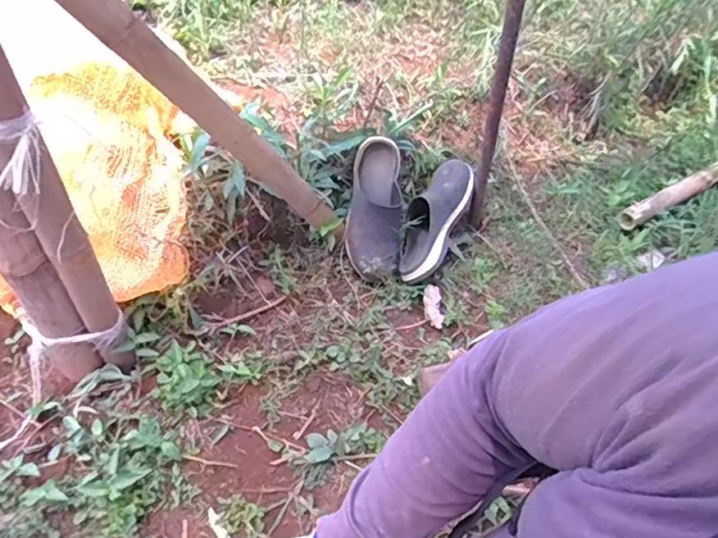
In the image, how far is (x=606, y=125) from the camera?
1351 millimetres

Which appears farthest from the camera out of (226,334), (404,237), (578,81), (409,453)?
(578,81)

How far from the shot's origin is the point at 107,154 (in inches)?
35.96

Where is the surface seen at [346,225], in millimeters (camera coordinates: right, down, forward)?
(-24, -85, 1048)

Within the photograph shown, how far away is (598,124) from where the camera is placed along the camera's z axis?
1364 mm

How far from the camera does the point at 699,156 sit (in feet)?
4.362

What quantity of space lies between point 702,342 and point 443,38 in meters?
1.318

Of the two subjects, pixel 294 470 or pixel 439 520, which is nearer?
pixel 439 520

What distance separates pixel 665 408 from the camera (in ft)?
0.612

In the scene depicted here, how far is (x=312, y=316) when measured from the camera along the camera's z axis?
0.972m

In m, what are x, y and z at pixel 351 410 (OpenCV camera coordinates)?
(-0.012, 0.225, 0.865)

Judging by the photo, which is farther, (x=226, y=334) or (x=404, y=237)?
(x=404, y=237)

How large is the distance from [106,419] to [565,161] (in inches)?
43.17

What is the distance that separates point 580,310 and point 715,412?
12.0 centimetres

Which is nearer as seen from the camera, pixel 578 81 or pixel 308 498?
pixel 308 498

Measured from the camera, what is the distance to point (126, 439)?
2.629 ft

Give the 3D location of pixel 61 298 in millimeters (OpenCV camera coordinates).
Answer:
(-410, 41, 750)

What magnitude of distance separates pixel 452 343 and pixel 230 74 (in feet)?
2.434

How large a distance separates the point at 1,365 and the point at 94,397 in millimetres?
165

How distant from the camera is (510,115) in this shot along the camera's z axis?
129.3cm

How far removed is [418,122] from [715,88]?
3.126ft

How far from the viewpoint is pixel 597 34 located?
1.300 m

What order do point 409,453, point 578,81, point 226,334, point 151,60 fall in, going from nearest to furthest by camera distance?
point 409,453
point 151,60
point 226,334
point 578,81
